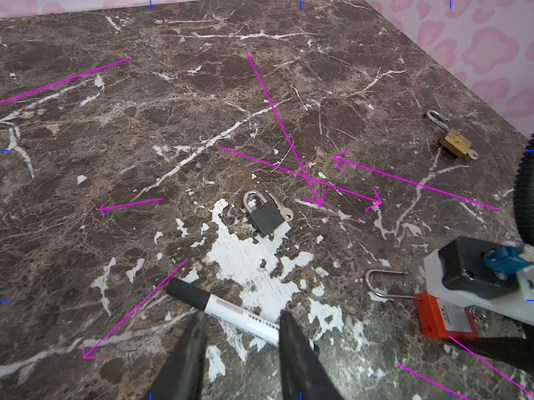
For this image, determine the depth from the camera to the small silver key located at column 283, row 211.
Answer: 0.279 metres
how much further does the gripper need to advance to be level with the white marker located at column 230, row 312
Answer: 0.077 metres
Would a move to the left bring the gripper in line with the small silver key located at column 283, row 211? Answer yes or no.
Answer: No
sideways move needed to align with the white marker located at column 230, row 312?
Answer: Left: 0.007 metres
